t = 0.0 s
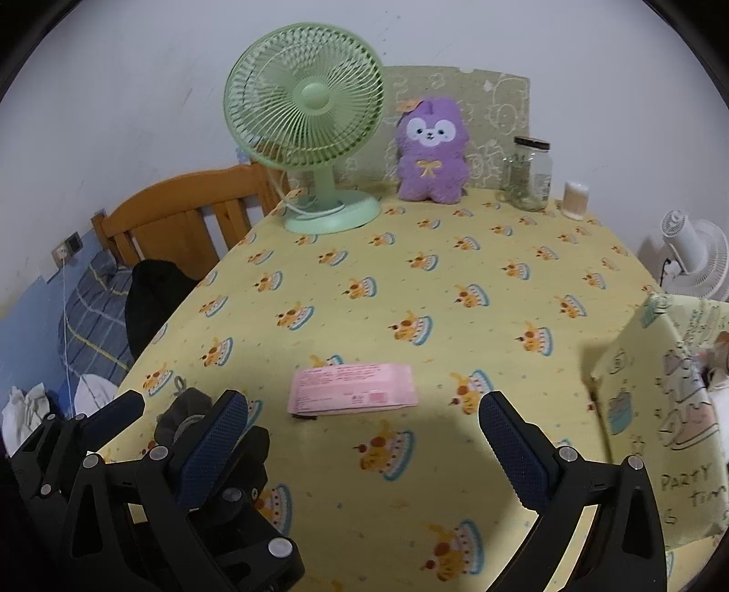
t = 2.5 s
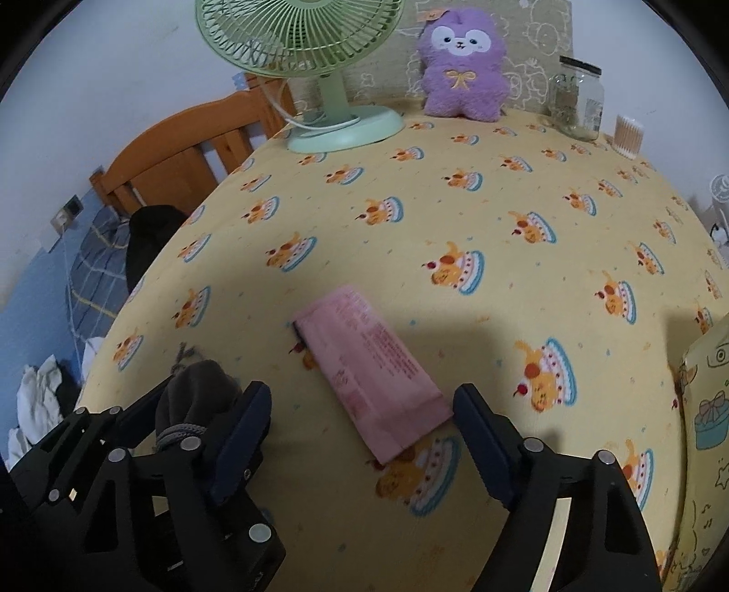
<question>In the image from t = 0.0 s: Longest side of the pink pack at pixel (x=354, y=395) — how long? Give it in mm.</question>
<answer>It's about 93 mm long.</answer>
